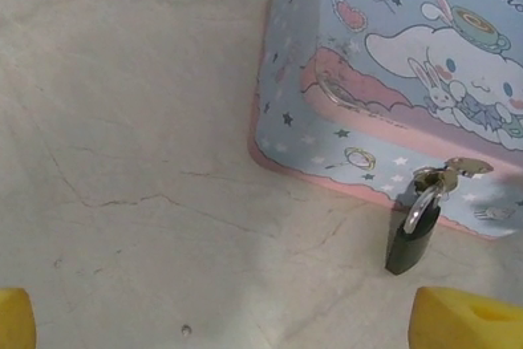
### Give me the fingertip distance to the padlock at [412, 231]. Round it.
18cm.

### Distance of the tin at [425, 65] from the gripper fingertips? Round it.
19cm.

